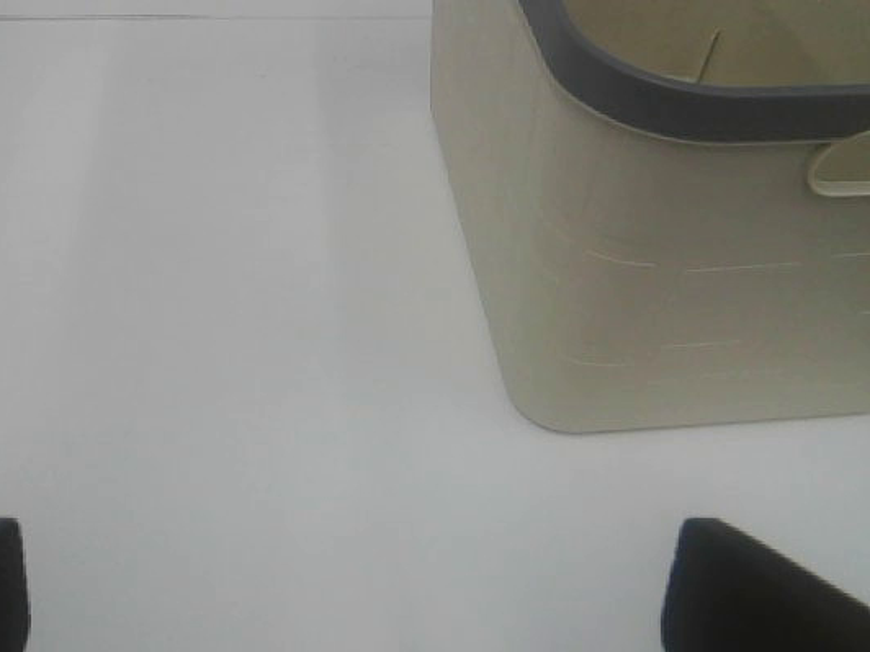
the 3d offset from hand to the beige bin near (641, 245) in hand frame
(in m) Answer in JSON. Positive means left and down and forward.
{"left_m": -0.114, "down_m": -0.004, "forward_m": 0.198}
